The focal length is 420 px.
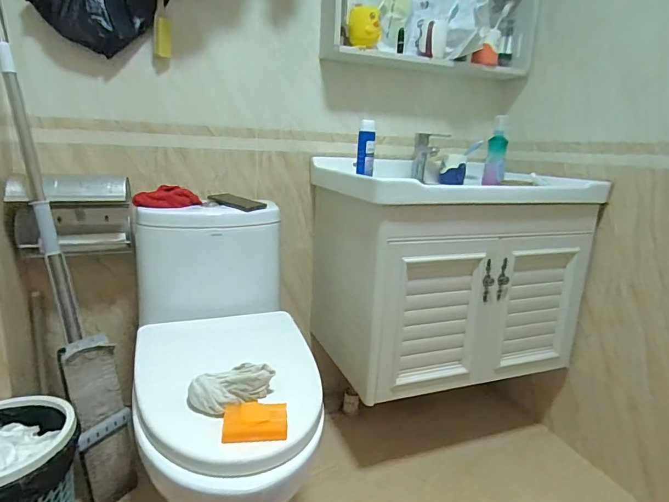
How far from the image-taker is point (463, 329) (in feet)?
3.51

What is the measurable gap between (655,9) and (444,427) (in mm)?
1196

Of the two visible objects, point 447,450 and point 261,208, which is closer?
point 261,208

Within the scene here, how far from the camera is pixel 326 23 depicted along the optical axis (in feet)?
3.77

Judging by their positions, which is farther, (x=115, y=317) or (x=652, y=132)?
(x=115, y=317)

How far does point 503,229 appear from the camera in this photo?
1062mm

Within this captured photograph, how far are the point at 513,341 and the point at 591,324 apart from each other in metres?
0.23

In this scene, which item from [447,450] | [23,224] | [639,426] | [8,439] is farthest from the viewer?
[447,450]

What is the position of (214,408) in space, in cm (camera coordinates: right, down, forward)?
(-19.8, 26.1, 70.2)

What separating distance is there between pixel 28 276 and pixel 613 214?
147.1cm

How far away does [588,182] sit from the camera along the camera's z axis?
108.8 cm

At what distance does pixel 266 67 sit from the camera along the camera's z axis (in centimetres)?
112.8

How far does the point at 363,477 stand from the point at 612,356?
2.416 feet

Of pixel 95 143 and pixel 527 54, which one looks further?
pixel 527 54

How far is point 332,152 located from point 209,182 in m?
0.36

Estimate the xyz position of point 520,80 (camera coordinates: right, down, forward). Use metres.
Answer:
(0.601, -0.551, 1.369)

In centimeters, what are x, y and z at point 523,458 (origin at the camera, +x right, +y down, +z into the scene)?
(56.6, 62.1, 126.6)

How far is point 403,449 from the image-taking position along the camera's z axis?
123.9 cm

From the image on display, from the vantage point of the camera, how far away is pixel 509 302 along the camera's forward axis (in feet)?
3.58

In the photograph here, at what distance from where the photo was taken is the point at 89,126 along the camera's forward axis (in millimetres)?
1035

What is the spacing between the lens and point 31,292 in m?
1.05

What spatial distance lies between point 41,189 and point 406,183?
780 mm

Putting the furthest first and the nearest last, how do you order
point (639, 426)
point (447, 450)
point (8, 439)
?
point (447, 450) > point (639, 426) > point (8, 439)
